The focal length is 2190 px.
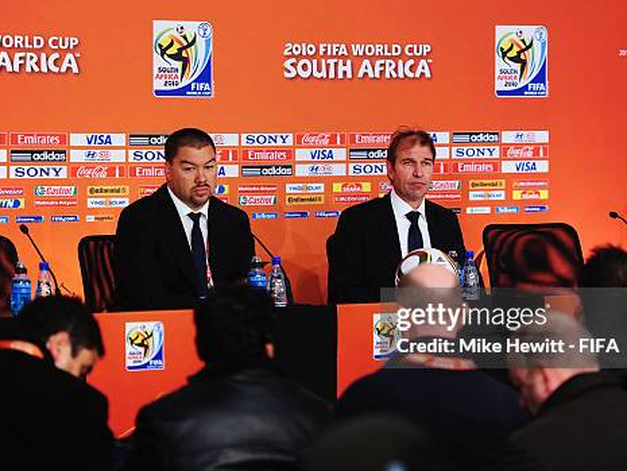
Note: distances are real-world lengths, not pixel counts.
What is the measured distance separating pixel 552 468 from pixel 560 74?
392 inches

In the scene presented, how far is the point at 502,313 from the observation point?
8.57 m

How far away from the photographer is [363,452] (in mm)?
2074

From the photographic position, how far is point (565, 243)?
11.1 m

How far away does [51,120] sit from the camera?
12.3 m

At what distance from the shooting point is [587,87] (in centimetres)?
1369

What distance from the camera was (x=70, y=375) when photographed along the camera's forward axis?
16.3 feet

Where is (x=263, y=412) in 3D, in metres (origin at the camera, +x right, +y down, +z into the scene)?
(-0.11, 0.38, 4.68)

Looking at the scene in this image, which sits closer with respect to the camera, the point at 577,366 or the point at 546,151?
the point at 577,366

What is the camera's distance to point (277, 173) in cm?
1294

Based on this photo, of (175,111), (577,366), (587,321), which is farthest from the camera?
(175,111)

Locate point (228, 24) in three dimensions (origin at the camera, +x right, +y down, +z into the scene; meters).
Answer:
(-0.49, -1.21, 12.66)

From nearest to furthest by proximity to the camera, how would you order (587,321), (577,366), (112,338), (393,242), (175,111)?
1. (577,366)
2. (587,321)
3. (112,338)
4. (393,242)
5. (175,111)

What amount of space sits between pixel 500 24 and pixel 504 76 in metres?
0.32

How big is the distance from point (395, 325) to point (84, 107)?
4.48m

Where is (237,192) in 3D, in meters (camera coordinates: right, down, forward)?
(-0.44, -0.25, 12.82)

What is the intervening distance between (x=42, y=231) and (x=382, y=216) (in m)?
3.15

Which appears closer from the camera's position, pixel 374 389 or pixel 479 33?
pixel 374 389

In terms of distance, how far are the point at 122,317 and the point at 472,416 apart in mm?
3225

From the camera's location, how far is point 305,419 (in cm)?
471

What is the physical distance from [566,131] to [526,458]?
32.5 feet

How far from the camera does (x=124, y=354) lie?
776cm

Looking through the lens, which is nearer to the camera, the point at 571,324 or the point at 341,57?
the point at 571,324
